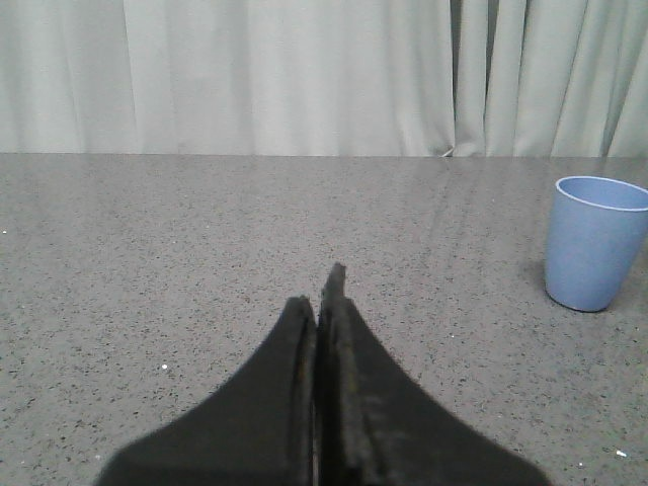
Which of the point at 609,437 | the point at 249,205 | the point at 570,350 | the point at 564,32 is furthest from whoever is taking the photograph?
the point at 564,32

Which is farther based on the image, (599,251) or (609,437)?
(599,251)

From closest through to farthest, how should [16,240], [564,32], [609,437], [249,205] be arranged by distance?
[609,437] < [16,240] < [249,205] < [564,32]

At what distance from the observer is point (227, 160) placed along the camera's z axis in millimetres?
809

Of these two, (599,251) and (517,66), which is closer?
(599,251)

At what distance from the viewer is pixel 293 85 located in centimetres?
80.1

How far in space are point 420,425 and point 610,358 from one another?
392 millimetres

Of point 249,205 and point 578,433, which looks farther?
point 249,205

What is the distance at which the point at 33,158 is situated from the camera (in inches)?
30.83

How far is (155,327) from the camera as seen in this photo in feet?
1.34

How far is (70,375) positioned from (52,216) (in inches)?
11.82

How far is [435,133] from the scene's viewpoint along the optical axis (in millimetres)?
851

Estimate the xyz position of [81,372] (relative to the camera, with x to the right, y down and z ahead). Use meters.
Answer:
(-0.175, 0.109, 0.360)

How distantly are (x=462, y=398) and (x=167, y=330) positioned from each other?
233 millimetres

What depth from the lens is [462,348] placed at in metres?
0.40

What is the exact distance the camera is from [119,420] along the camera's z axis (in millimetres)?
321

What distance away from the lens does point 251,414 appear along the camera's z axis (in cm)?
6.8

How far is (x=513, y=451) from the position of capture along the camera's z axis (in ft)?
1.01

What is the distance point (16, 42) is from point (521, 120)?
31.80 inches

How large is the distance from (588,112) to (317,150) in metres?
0.48

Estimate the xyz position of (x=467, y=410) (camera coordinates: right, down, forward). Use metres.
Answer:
(0.096, 0.128, 0.337)

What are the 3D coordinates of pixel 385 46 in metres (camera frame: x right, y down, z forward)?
(0.094, -0.273, 0.780)

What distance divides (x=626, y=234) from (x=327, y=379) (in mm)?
385
